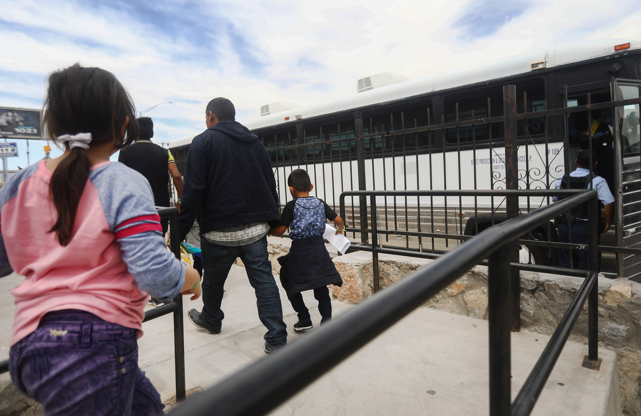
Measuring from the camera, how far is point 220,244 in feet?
8.74

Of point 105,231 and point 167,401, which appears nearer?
point 105,231

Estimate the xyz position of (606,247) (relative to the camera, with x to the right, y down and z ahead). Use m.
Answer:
(1.96, 0.27, 2.76)

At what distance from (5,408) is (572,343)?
10.8ft

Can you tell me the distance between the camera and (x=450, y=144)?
5.78 meters

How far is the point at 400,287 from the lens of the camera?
63 cm

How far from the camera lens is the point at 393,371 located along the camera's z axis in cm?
242

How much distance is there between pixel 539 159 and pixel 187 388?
485cm

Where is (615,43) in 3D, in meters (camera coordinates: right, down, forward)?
(3.43, -1.92, 4.70)

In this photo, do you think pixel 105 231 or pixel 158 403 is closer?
pixel 105 231

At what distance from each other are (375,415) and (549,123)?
4.55 m

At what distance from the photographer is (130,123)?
3.91 ft

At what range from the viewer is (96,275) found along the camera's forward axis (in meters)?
1.04

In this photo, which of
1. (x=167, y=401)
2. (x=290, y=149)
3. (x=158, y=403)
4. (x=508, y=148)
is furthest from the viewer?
(x=290, y=149)

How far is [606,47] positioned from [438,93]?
2039 mm

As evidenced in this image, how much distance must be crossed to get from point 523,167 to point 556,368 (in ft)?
10.6

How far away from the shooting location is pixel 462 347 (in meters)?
2.73

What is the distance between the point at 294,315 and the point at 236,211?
4.28 ft

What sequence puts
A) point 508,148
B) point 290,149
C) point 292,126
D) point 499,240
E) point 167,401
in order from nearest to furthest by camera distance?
point 499,240
point 167,401
point 508,148
point 290,149
point 292,126

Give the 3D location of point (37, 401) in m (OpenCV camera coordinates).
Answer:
(-0.93, 0.64, 1.32)

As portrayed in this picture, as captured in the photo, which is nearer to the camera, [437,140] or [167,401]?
[167,401]

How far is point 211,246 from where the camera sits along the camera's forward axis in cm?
270

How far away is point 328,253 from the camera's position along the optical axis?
285 cm
